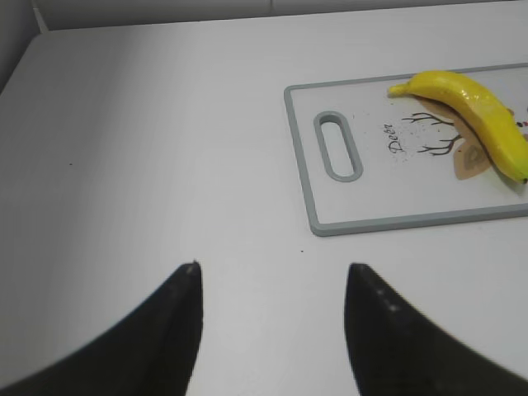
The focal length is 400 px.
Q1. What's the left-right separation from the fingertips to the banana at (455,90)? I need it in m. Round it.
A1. right by 0.21

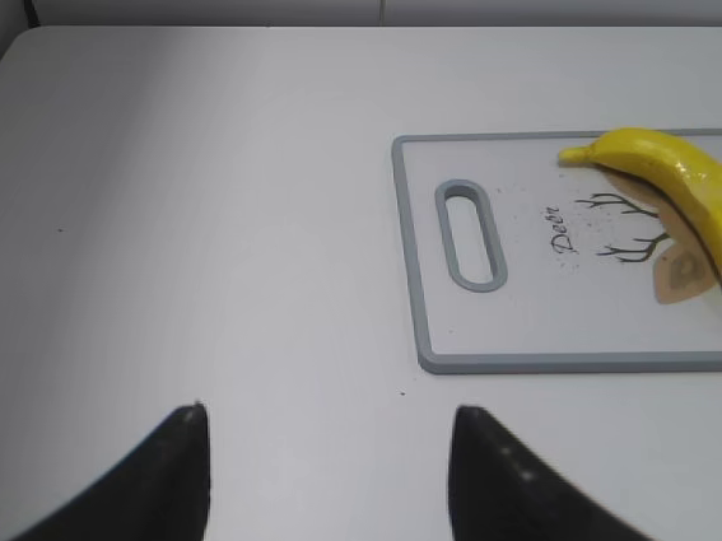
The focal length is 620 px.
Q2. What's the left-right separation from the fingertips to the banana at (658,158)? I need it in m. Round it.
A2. right by 0.24

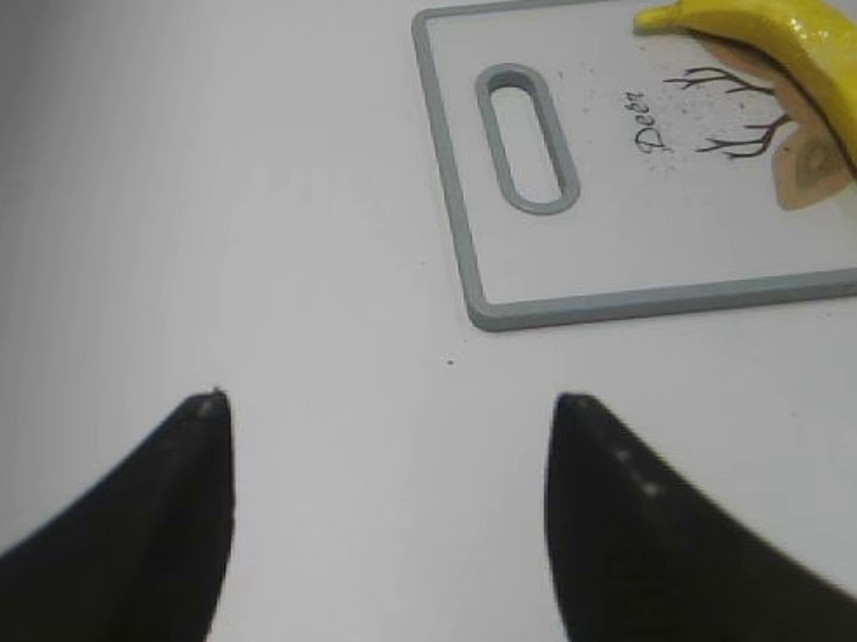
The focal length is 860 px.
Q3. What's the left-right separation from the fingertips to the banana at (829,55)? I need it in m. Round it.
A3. right by 0.23

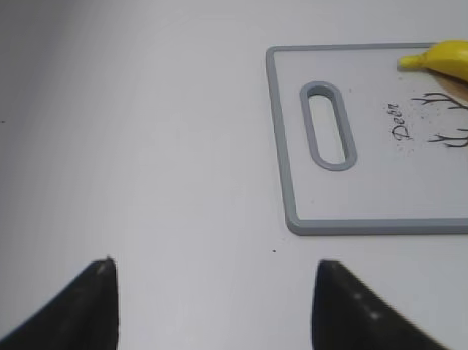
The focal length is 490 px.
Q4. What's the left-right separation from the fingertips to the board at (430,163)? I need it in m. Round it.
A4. right by 0.19

